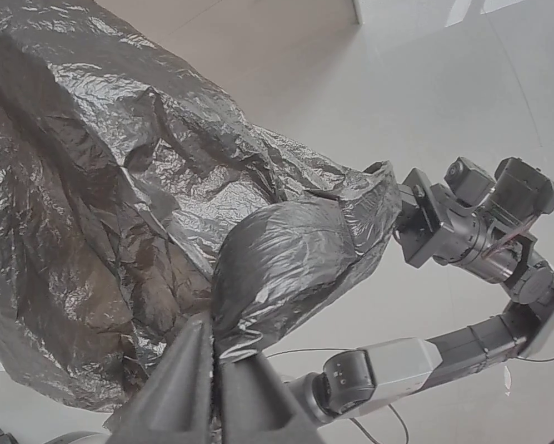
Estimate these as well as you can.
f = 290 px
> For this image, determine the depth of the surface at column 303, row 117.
approximately 36.8in
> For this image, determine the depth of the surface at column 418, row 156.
approximately 32.6in
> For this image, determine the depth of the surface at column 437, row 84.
approximately 30.7in
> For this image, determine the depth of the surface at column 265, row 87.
approximately 37.7in
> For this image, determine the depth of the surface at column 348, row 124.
approximately 35.0in
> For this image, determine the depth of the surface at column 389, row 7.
approximately 30.6in
